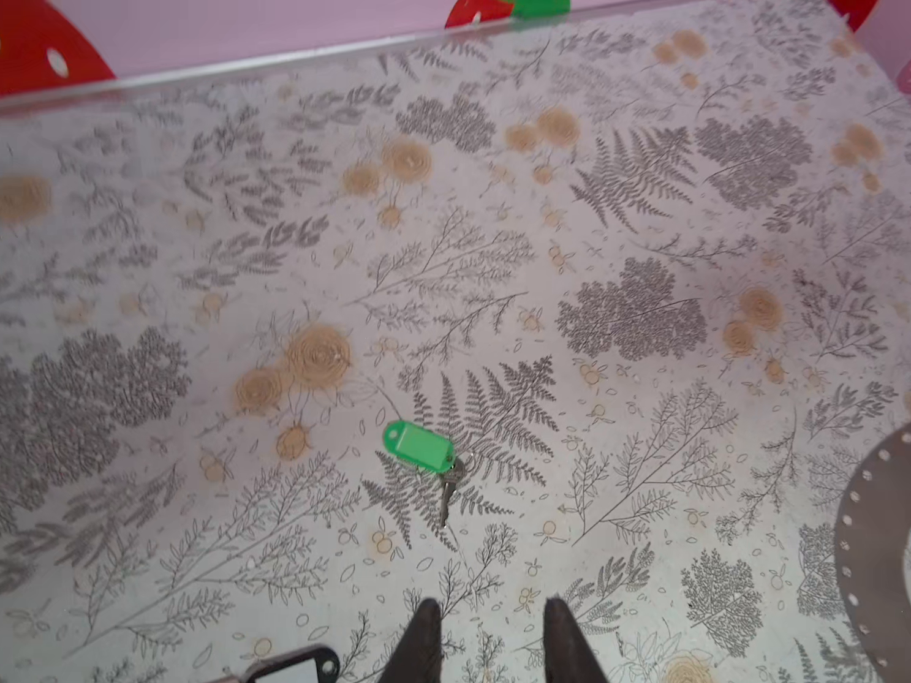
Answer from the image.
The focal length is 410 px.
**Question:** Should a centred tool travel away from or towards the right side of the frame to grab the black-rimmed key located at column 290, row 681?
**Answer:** Away from

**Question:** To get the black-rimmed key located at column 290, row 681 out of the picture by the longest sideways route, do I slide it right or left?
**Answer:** Right

